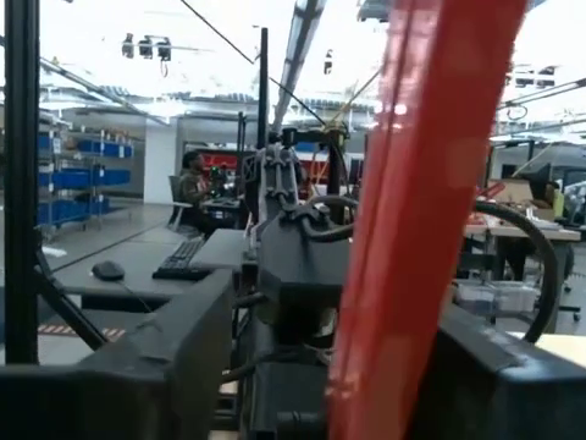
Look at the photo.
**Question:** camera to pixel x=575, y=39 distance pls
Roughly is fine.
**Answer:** 423 cm

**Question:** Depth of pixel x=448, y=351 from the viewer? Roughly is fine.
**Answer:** 7 cm

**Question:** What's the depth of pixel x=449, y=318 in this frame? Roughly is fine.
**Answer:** 8 cm

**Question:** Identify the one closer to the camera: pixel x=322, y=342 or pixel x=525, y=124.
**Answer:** pixel x=322, y=342

